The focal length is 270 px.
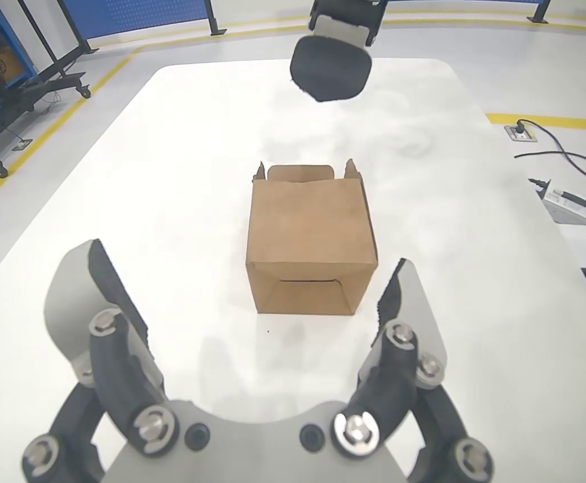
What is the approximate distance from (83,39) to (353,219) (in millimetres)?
4091

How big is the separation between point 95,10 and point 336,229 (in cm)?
387.6

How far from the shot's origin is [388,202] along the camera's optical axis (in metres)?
0.31

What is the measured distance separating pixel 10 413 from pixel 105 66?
3310 mm

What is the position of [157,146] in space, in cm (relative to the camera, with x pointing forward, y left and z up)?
(38.4, 20.4, 14.4)

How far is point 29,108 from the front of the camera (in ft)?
5.65

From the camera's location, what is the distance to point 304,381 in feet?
0.63

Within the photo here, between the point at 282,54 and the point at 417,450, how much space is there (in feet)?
8.51

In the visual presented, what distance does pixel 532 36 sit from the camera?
217.4 centimetres

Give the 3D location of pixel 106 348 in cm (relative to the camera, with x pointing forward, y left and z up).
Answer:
(6.3, 4.8, -2.8)

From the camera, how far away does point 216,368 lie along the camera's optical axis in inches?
7.65

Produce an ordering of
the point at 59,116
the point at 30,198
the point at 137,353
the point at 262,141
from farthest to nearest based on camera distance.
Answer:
the point at 59,116, the point at 30,198, the point at 262,141, the point at 137,353

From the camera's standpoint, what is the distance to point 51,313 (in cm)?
6.6

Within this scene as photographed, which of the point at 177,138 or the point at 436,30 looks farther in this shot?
the point at 436,30

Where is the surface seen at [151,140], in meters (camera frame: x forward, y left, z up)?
(0.395, 0.218, 0.159)

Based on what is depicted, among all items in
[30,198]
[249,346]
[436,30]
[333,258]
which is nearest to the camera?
[333,258]

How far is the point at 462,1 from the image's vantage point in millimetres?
2431

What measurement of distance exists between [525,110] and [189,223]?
1.95 meters

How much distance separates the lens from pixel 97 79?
219.5cm

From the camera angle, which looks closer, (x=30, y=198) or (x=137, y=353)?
(x=137, y=353)

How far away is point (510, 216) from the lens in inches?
11.81

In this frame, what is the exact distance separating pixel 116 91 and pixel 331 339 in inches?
104.17

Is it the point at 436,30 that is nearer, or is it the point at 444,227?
the point at 444,227
